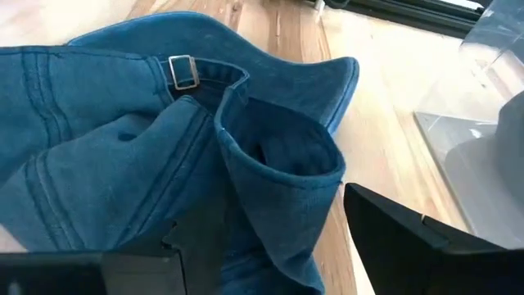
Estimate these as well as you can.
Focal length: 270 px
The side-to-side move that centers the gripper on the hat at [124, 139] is 8 centimetres left.
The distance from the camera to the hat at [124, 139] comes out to 13 centimetres.
